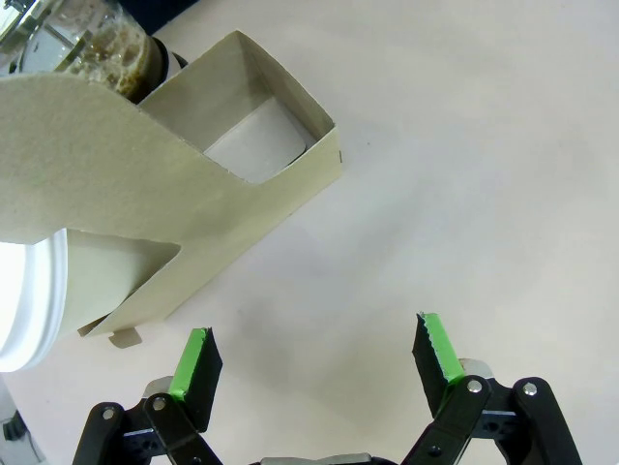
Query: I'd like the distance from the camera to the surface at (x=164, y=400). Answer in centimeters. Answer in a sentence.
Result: The surface at (x=164, y=400) sits about 8.9 centimeters away.
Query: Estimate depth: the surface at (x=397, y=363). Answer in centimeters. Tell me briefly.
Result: Maybe 22.8 centimeters.
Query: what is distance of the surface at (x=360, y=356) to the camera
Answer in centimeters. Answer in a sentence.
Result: The camera is 23.3 centimeters from the surface at (x=360, y=356).
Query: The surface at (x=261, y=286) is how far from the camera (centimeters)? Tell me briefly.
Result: About 24.6 centimeters.
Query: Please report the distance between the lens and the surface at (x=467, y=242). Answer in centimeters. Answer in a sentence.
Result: I'd say 23.0 centimeters.
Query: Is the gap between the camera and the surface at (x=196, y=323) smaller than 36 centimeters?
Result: yes
